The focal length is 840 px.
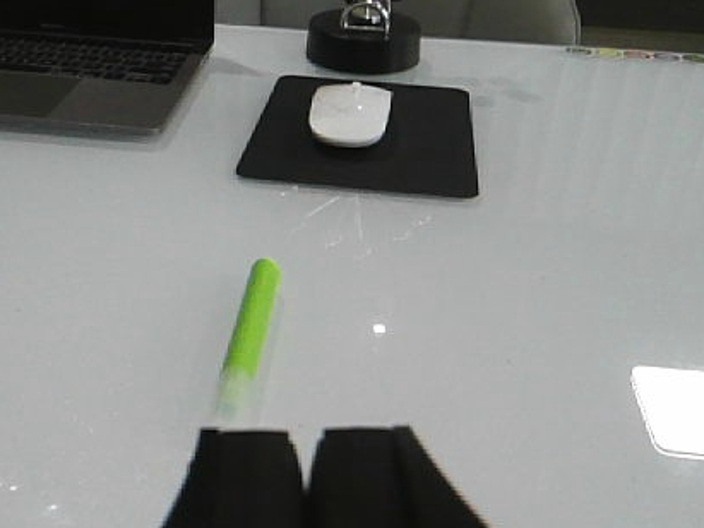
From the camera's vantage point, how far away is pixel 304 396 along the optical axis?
0.38 m

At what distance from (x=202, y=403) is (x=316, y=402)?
5.1 cm

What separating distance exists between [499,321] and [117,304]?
0.20 metres

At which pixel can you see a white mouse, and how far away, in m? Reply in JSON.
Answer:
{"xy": [348, 114], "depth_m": 0.614}

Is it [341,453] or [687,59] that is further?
[687,59]

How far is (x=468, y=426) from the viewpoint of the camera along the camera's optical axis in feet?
1.23

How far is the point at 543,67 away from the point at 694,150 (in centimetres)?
19.3

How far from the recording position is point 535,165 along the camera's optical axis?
617mm

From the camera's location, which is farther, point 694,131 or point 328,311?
point 694,131

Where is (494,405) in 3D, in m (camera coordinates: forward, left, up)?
(0.388, -0.064, -0.064)

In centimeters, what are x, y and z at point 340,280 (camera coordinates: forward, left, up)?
(46.8, 0.7, -0.9)

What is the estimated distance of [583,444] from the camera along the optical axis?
371 mm

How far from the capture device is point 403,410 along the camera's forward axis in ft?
1.24

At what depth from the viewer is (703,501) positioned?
0.35 meters

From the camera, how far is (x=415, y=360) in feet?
1.35

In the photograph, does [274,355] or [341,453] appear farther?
[274,355]

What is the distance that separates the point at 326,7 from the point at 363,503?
0.98m

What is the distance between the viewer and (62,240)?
480 mm
